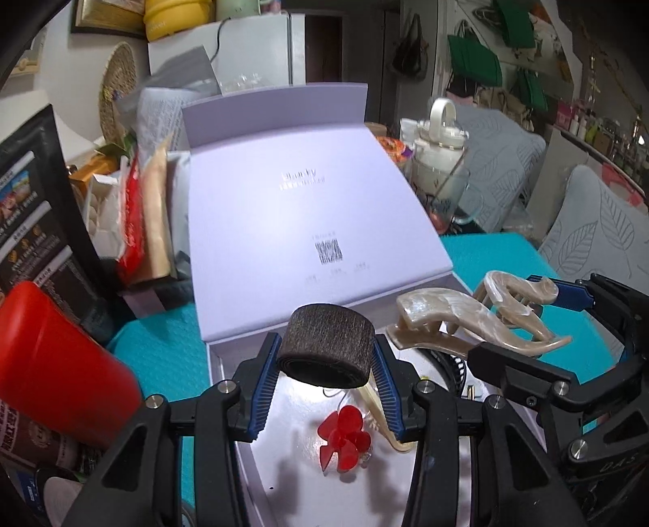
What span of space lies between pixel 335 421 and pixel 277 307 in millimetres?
96

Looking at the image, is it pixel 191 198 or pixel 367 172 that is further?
pixel 367 172

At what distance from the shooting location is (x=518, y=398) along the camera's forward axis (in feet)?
0.20

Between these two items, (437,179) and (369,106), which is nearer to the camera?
(437,179)

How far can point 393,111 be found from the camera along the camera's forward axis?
217.1cm

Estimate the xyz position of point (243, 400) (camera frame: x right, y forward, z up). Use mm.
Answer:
(-26, 71, -41)

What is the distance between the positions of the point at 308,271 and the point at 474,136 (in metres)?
0.69

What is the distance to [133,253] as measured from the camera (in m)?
0.18

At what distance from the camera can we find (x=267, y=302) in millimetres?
176

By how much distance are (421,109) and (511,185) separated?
1548mm

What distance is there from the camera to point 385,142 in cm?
35.7

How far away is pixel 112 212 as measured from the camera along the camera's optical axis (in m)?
0.18

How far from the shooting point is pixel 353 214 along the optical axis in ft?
0.71

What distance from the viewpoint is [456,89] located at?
3.854ft

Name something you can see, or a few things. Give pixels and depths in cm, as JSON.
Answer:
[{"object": "red clip", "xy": [344, 444], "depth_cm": 14.0}]

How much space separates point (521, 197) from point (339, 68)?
2973mm

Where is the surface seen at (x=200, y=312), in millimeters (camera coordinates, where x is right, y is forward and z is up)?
(-90, 167, -28)

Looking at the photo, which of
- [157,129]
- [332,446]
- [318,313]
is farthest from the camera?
[157,129]
